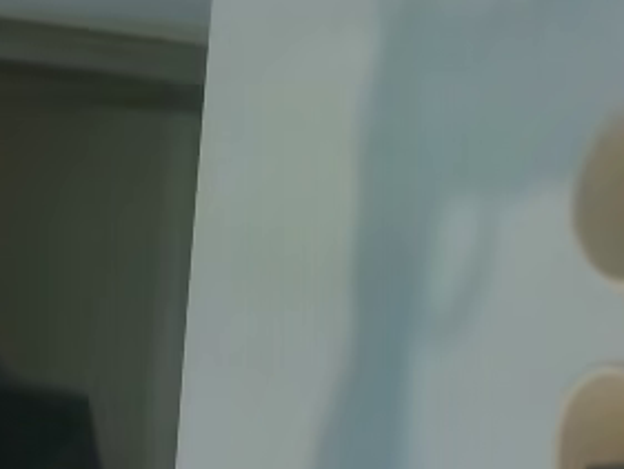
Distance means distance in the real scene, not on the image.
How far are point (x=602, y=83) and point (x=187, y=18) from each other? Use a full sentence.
The estimated distance from point (x=187, y=18) to point (x=602, y=83) is 3.3 feet.

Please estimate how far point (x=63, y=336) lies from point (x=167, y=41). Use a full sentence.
The estimated distance from point (x=167, y=41) to point (x=63, y=336) is 1.3 feet.

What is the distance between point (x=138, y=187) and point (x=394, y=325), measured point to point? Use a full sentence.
As the crow flies, point (x=138, y=187) to point (x=394, y=325) is 3.7 feet.

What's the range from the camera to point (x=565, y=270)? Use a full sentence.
From the look of it, point (x=565, y=270) is 1.6 feet from the camera.

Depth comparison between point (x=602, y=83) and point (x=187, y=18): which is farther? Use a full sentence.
Given point (x=602, y=83) and point (x=187, y=18), the farther one from the lens is point (x=187, y=18).

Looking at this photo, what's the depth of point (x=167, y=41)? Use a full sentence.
The distance between the lens and point (x=167, y=41) is 5.4 feet.

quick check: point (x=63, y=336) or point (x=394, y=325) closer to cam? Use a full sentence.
Of the two, point (x=63, y=336) and point (x=394, y=325), the one nearest the camera is point (x=394, y=325).

